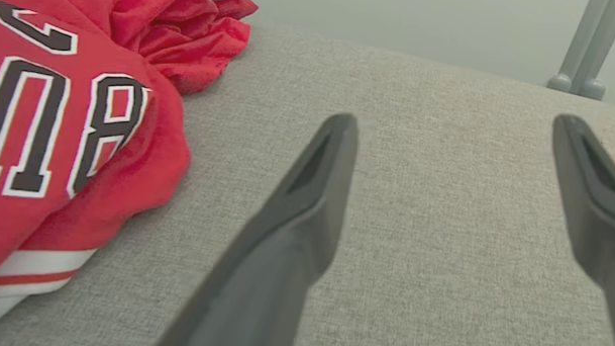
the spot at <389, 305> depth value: 0.236 m.
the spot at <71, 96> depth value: 0.223 m.
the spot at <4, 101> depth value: 0.208 m.
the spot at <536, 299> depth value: 0.239 m.
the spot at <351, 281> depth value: 0.244 m.
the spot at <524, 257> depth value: 0.259 m.
